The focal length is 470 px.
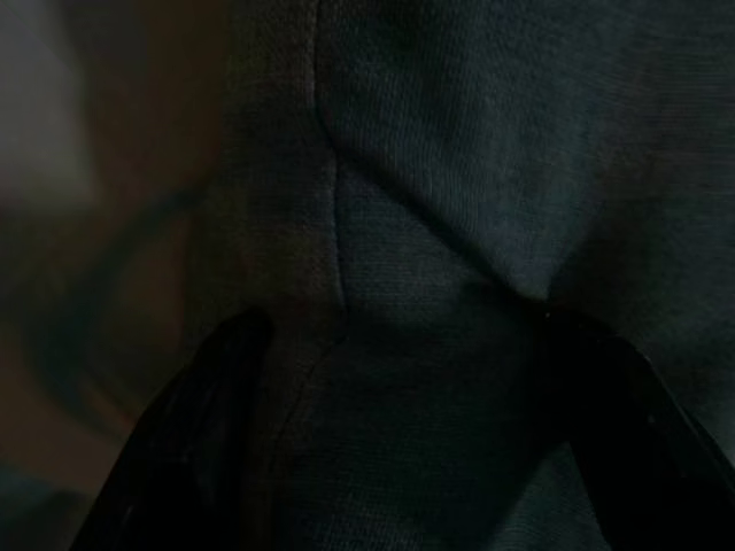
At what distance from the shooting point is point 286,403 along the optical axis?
0.289 feet

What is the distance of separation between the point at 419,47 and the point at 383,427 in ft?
0.212

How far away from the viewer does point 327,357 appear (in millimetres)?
91

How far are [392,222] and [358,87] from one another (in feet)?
0.075

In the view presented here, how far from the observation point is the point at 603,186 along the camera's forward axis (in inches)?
3.73

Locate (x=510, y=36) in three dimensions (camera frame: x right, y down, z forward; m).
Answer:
(0.021, -0.036, 0.072)

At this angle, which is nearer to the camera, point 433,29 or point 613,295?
point 433,29

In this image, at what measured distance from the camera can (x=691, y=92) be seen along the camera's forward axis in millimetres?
88

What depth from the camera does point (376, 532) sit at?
7.9 centimetres

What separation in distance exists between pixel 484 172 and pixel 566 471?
6.5cm

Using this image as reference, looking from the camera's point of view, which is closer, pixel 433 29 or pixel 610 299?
pixel 433 29

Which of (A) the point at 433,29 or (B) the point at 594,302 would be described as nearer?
(A) the point at 433,29

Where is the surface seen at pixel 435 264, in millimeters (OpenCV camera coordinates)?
(12, -1, 87)

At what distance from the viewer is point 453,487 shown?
0.285ft

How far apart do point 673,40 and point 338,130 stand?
0.206ft

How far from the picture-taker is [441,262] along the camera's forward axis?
0.288 ft

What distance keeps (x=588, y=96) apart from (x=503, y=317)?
44 mm

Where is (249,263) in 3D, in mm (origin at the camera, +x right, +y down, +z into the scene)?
(-24, -2, 94)

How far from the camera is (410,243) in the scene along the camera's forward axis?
8.4 cm

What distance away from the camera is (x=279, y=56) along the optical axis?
0.076 metres

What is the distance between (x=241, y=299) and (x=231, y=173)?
0.085ft
